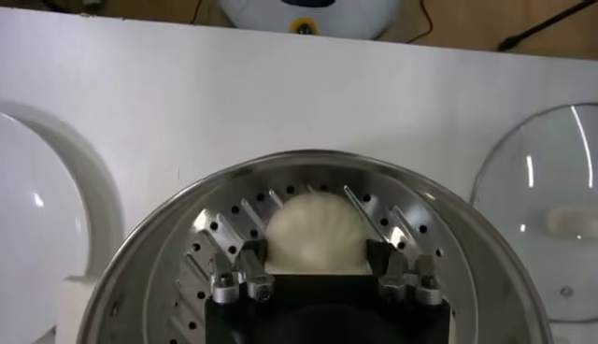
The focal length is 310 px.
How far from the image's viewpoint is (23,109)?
384 millimetres

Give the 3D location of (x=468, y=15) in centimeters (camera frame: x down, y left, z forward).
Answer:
(-55.5, -58.4, 106.6)

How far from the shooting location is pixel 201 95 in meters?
0.386

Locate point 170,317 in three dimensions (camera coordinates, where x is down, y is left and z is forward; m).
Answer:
(0.118, 0.108, 0.249)

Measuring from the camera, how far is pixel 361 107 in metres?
0.389

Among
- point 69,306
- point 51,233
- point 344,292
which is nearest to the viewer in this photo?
point 344,292

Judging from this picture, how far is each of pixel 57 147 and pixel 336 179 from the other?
36.8 centimetres

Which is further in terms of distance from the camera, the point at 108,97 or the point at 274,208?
the point at 108,97

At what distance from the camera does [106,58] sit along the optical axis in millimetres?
381

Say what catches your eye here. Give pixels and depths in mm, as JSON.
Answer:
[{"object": "steamed baozi", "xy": [316, 234], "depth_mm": 225}]

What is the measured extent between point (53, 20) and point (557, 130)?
652 mm

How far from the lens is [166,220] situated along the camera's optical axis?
0.198 meters

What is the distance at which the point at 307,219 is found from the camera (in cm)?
22.9

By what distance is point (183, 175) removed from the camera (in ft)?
1.290

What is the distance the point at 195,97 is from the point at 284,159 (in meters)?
0.250

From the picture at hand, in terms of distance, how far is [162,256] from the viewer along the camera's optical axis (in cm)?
23.0

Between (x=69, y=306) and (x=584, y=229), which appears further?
(x=584, y=229)

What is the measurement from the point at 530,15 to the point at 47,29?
1.365 m
